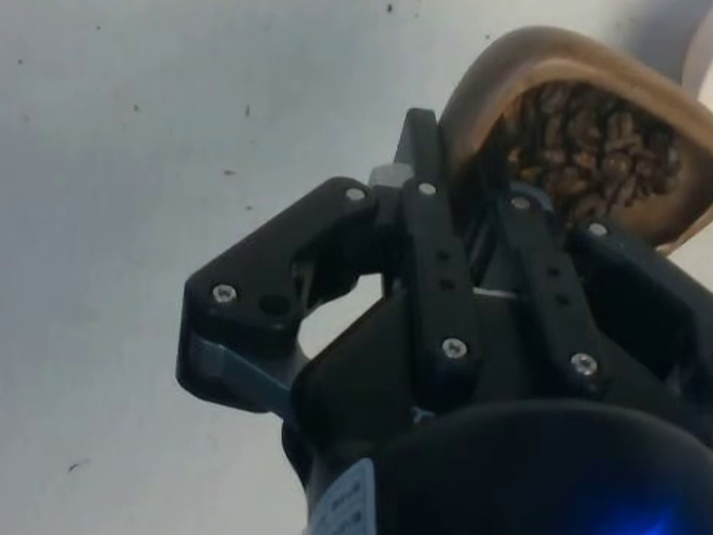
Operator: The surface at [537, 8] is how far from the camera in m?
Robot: 0.397 m
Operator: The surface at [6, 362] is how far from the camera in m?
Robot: 0.475 m
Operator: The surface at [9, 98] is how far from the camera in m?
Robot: 0.390 m
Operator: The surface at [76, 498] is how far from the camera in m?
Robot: 0.543 m
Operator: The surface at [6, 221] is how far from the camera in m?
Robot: 0.426 m
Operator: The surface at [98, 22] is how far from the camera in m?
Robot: 0.376 m
